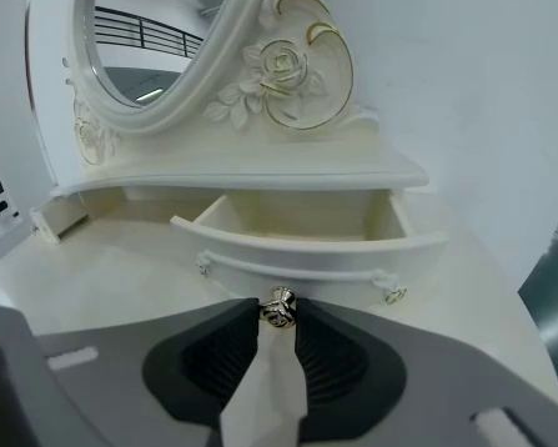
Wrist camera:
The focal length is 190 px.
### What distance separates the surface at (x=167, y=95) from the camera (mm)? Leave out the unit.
229

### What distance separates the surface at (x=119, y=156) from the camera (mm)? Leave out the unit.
337

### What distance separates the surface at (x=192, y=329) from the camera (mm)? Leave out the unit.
67

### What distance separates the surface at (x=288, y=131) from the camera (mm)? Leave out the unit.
232

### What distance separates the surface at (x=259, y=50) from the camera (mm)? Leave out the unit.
183

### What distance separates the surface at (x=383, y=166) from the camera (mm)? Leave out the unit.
135

